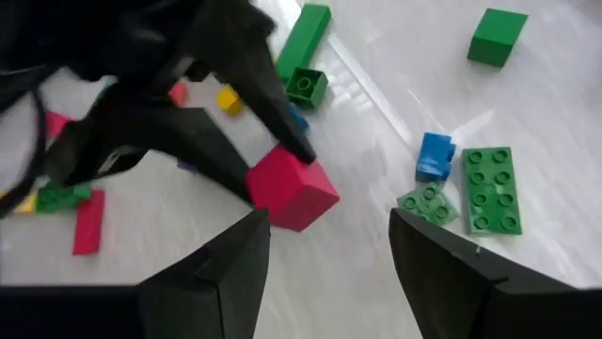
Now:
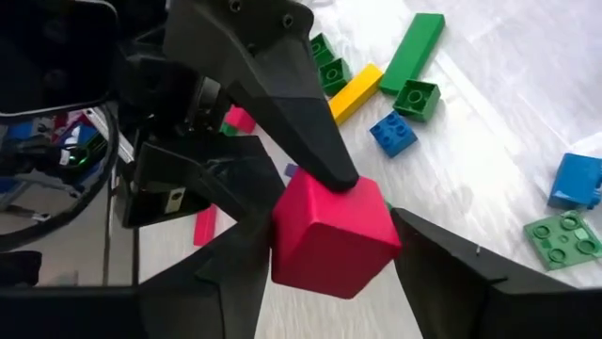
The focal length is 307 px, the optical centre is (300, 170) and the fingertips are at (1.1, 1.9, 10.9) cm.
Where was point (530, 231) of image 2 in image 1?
[402, 203]
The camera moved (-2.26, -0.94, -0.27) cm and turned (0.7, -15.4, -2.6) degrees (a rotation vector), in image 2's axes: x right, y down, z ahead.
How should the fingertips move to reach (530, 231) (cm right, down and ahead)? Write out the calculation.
Same point in image 1: (402, 203)
Lens distortion: small, but there's too little parallax to triangulate reliably
Depth ≈ 21.2 cm
Right of the camera ≈ 16.1 cm
Down from the camera ≈ 4.2 cm
From the fingertips = (right, down, depth) − fingertips = (16.1, 4.2, 21.2) − (1.1, 1.9, 10.9) = (15.0, 2.3, 10.3) cm
If I closed now, would that point be between the fingertips? no
